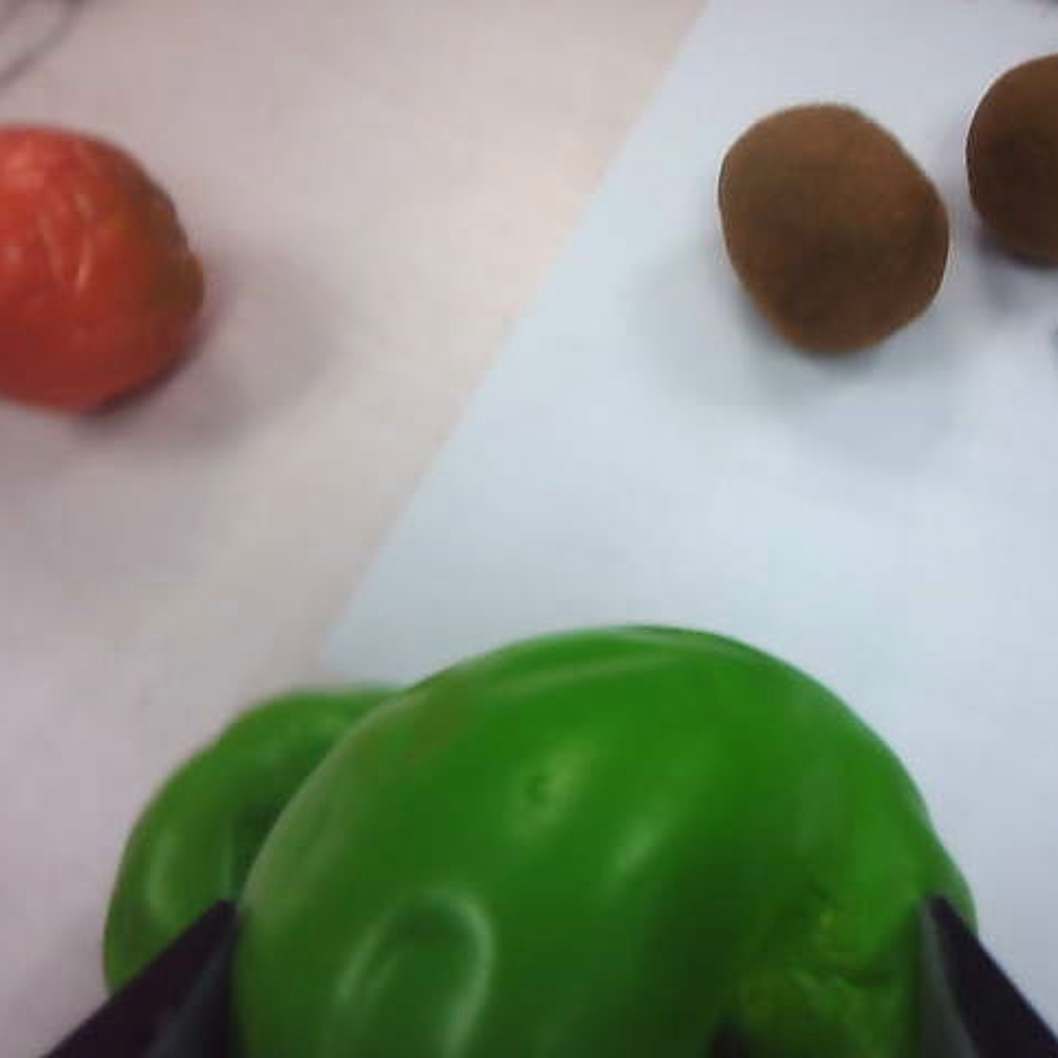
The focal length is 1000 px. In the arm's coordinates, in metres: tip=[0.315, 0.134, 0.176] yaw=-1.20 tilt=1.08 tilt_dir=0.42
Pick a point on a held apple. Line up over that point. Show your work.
Held apple: pixel (596, 858)
Spot straight below the gripper: (580, 915)
Error right in the image: about 0.004 m
Error up in the image: about 0.002 m
Image right, in the arm's axes = (cos(yaw), sin(yaw)) = (cos(-1.20), sin(-1.20)) = (0.362, -0.932)
Image up, in the arm's axes = (-sin(yaw), cos(yaw)) = (0.932, 0.362)
Move = error right * image right + error up * image up = 0.004 * (0.362, -0.932) + 0.002 * (0.932, 0.362) = (0.003, -0.003) m
New position = tip + move = (0.315, 0.134) + (0.003, -0.003) = (0.318, 0.131) m
Length of the move = sqrt(0.003^2 + (-0.003)^2) = 0.004 m
Lined up to begin with (within 0.02 m)? 0.004 < 0.02, so yes
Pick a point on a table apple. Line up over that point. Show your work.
Table apple: pixel (199, 827)
Spot straight below the gripper: (580, 915)
Error right in the image: about -0.083 m
Error up in the image: about 0.026 m
Image right, in the arm's axes = (cos(yaw), sin(yaw)) = (cos(-1.20), sin(-1.20)) = (0.362, -0.932)
Image up, in the arm's axes = (-sin(yaw), cos(yaw)) = (0.932, 0.362)
Move = error right * image right + error up * image up = -0.083 * (0.362, -0.932) + 0.026 * (0.932, 0.362) = (-0.006, 0.087) m
New position = tip + move = (0.315, 0.134) + (-0.006, 0.087) = (0.309, 0.221) m
Length of the move = sqrt((-0.006)^2 + 0.087^2) = 0.087 m
Lined up to begin with (within 0.02 m)? 0.087 >= 0.02, so no
